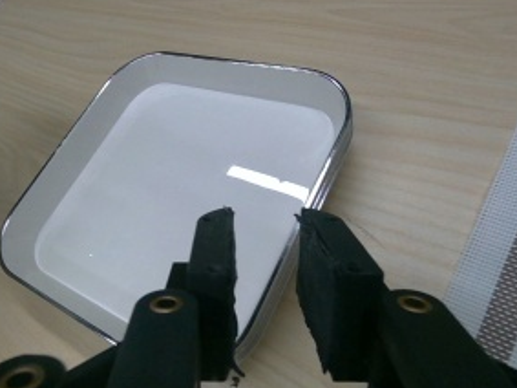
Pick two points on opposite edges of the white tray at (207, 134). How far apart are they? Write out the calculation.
Real span ≈ 15.5 cm
Edge pixels: (106, 333), (241, 63)
Apparent span = sqrt((241 - 106)^2 + (333 - 63)^2) = 302 px
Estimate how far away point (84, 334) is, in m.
0.20
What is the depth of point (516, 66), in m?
0.19
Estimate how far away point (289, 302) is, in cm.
17.6
